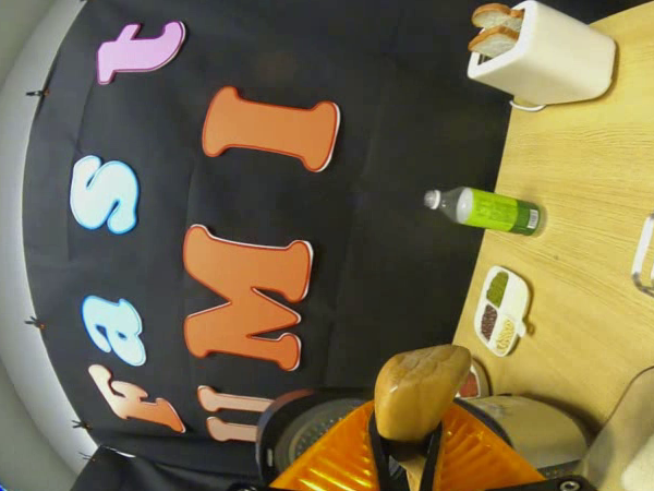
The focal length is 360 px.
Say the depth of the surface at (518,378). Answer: 51.3 cm
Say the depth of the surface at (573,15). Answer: 51.3 cm
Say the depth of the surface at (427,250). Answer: 75.1 cm
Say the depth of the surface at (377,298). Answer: 78.1 cm
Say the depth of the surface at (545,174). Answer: 52.3 cm
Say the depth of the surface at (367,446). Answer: 9.7 cm
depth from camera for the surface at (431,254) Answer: 75.3 cm
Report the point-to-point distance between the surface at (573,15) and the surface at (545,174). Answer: 54.8 cm
